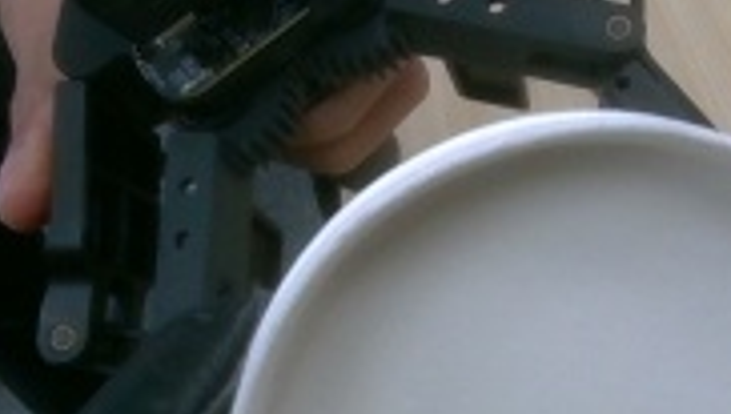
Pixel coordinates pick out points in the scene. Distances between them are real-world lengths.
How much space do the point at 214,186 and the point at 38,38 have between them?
0.243 ft

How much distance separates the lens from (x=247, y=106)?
169 millimetres

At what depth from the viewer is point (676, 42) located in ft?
1.02

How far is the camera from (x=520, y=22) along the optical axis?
0.526 ft

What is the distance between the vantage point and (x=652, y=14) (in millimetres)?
326

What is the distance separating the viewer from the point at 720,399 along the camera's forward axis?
0.07 m

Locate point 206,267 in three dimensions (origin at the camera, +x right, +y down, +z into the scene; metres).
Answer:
(-0.027, 0.011, 0.157)

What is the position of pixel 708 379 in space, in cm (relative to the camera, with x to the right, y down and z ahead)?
(2.8, 1.4, 6.6)

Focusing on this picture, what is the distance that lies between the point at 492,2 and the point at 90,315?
3.63 inches

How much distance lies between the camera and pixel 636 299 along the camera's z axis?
0.219ft

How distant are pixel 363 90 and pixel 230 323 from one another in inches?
4.40

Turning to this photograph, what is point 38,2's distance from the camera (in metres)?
0.21

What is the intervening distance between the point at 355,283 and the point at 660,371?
25mm

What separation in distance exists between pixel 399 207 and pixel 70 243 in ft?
0.36

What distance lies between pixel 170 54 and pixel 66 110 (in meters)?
0.02

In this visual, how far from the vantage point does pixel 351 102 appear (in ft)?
0.63

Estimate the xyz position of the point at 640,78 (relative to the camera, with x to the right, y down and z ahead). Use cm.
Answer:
(5.0, -2.3, 15.6)

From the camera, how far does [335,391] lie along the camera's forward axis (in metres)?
0.07
